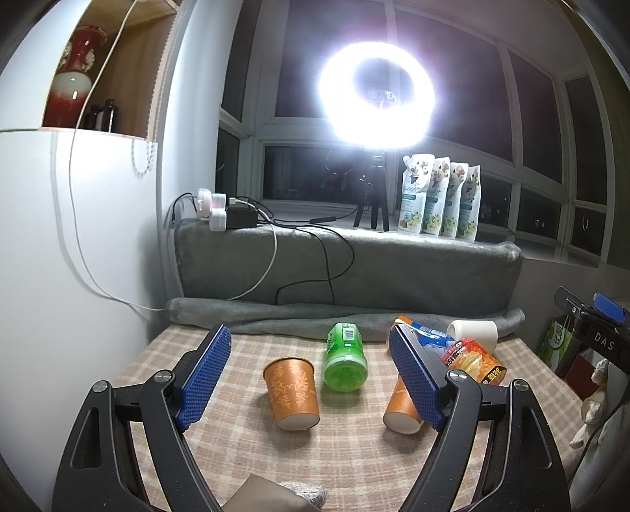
Measured from the camera, is the spot at pixel column 151, row 269 farther than the green bottle? Yes or no?
=> Yes
depth of the spot at pixel column 199, row 156
=> ~23.4 inches
Locate an orange patterned paper cup and estimate the distance from the camera (inches).
=> column 292, row 394, 10.1 inches
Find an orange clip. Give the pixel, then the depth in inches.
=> I can't see the orange clip here.
Which object has the greater depth, the spot at pixel column 514, row 327 or the spot at pixel column 486, row 369?
=> The spot at pixel column 514, row 327
